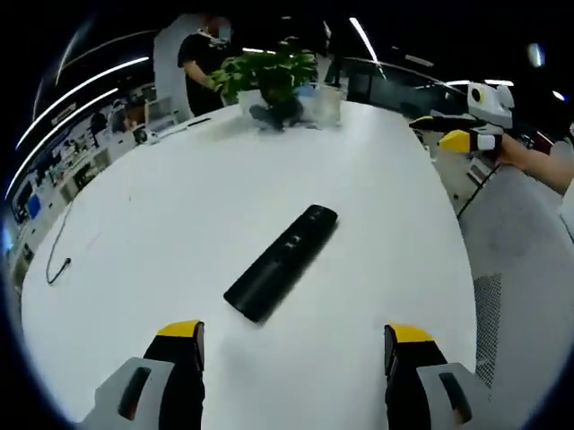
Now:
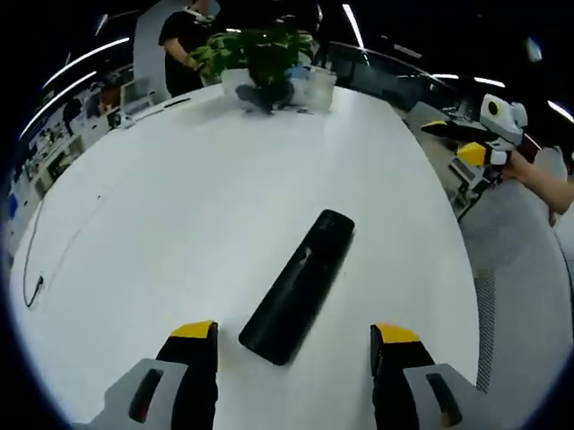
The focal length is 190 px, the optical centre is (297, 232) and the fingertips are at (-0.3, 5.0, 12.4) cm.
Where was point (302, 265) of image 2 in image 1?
[290, 247]
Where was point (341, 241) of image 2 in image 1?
[324, 229]
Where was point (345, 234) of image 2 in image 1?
[329, 223]
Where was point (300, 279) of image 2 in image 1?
[287, 258]
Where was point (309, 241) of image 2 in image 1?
[297, 228]
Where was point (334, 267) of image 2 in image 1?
[315, 249]
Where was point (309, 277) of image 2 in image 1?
[293, 256]
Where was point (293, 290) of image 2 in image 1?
[280, 265]
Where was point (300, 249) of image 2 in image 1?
[286, 234]
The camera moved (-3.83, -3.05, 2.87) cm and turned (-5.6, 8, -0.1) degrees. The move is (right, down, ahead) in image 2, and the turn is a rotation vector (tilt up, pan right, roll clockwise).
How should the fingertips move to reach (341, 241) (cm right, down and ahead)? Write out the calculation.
In image 1: (324, 229)
Lens distortion: small
Corrected for the turn = (324, 229) rotated by (5.6, -8, 0.1) degrees = (297, 210)
Parallax in x = 297 - 341 = -44 px
Pixels from centre = 297 - 297 = 0 px
Depth = (focal length · move right - pixels from centre · move ahead) / parallax = (190 · (-3.83) - 0 · 2.87) / (-44) = (-727.7 - 0) / (-44) = -727.7 / (-44) = 16.5 cm
Right of the camera = (x - centre x) · depth / focal length = (341 - 297) · 16.5 / 190 = 3.8 cm
Down from the camera = (y - centre y) · depth / focal length = (241 - 232) · 16.5 / 190 = 0.8 cm
From the fingertips = (right, down, depth) - fingertips = (3.8, 0.8, 16.5) - (-0.3, 5.0, 12.4) = (4.1, -4.2, 4.1) cm
Between the fingers? no
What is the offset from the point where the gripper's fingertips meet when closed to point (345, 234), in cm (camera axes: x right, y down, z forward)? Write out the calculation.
In image 1: (329, 223)
Lens distortion: small
Corrected for the turn = (329, 223) rotated by (5.6, -8, 0.1) degrees = (302, 204)
Parallax in x = 302 - 345 = -43 px
Pixels from centre = 302 - 297 = 5 px
Depth = (focal length · move right - pixels from centre · move ahead) / parallax = (190 · (-3.83) - 5 · 2.87) / (-43) = (-727.7 - 14.35) / (-43) = -742.05 / (-43) = 17.3 cm
Right of the camera = (x - centre x) · depth / focal length = (345 - 297) · 17.3 / 190 = 4.4 cm
Down from the camera = (y - centre y) · depth / focal length = (234 - 232) · 17.3 / 190 = 0.2 cm
From the fingertips = (right, down, depth) - fingertips = (4.4, 0.2, 17.3) - (-0.3, 5.0, 12.4) = (4.7, -4.8, 4.9) cm
Between the fingers? no
